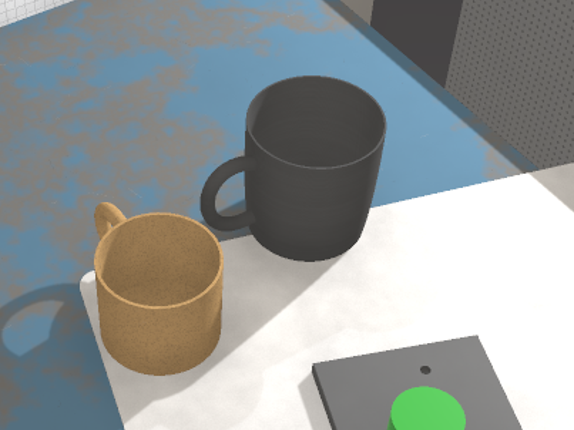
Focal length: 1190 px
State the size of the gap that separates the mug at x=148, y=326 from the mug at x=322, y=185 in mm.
Roughly 25 mm

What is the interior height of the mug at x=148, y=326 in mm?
Roughly 63 mm

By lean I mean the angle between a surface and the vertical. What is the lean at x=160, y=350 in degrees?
Roughly 0 degrees

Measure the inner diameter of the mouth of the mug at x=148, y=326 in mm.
Roughly 74 mm

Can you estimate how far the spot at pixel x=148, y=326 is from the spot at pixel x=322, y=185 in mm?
Roughly 144 mm

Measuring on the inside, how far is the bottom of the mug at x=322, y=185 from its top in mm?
Roughly 87 mm

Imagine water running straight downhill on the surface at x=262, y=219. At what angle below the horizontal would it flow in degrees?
Roughly 86 degrees

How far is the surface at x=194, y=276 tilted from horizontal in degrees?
Roughly 90 degrees

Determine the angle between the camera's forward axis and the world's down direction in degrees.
Roughly 44 degrees

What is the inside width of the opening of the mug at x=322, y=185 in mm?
Roughly 87 mm

